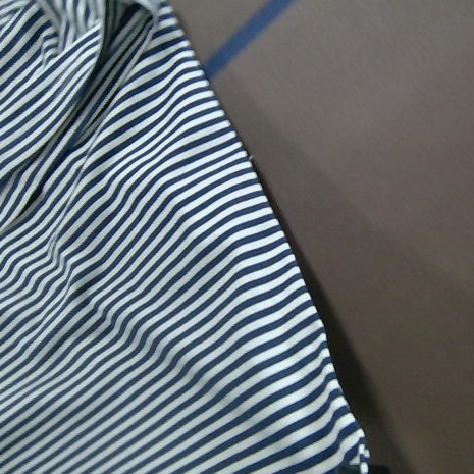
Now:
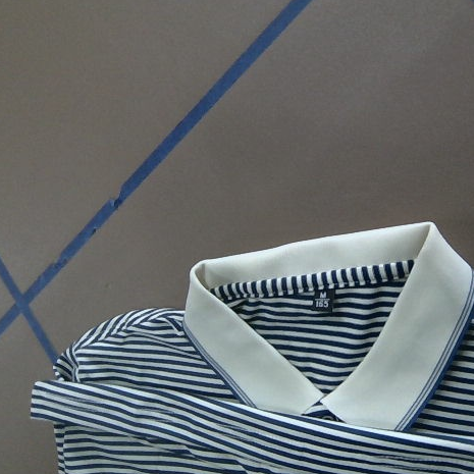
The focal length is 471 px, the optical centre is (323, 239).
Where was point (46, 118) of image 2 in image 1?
out of view
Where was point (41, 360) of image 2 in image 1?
out of view
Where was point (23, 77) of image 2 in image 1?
out of view
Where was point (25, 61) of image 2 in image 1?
out of view
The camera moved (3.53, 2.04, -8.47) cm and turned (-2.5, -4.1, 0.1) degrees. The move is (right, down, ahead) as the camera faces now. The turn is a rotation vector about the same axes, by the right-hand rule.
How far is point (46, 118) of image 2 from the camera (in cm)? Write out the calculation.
In image 1: out of view, so can't triangulate
Estimated depth ≈ 36.9 cm
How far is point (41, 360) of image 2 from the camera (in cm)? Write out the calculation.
In image 1: out of view, so can't triangulate
Estimated depth ≈ 37.6 cm
